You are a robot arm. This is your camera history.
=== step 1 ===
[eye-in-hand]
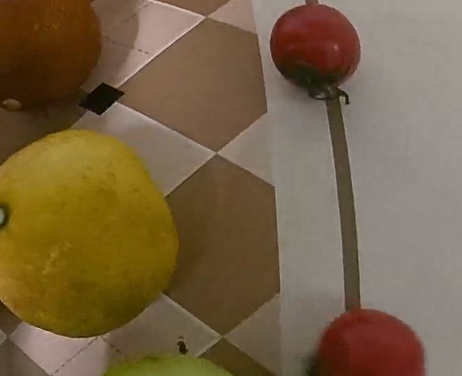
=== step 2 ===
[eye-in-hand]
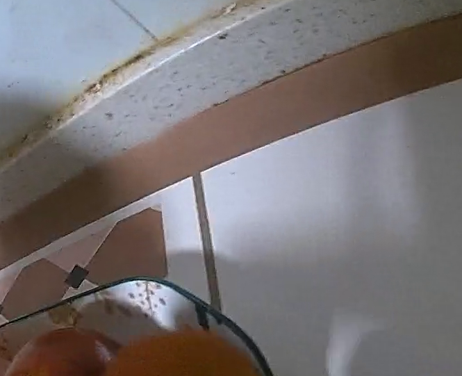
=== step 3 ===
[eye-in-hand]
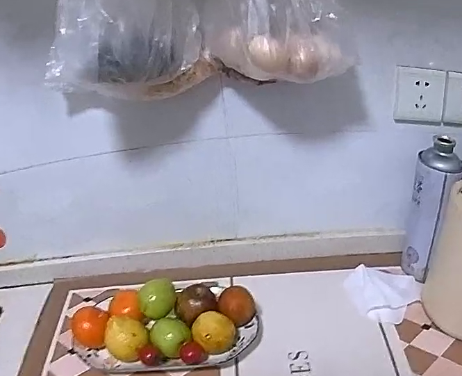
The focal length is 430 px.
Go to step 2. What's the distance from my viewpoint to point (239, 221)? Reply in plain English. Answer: From the lens, point (239, 221) is about 17.8 centimeters away.
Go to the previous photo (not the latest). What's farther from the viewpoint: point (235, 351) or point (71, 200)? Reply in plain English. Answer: Between point (235, 351) and point (71, 200), the greater distance from the camera belongs to point (71, 200).
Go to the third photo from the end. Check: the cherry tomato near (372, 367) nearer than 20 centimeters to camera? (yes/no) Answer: Yes
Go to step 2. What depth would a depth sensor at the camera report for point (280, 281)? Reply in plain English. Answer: The z-distance from the camera to point (280, 281) is 15.9 centimeters.
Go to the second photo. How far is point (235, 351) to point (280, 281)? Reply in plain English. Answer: The vector from point (235, 351) to point (280, 281) has a length of 5.6 centimeters.
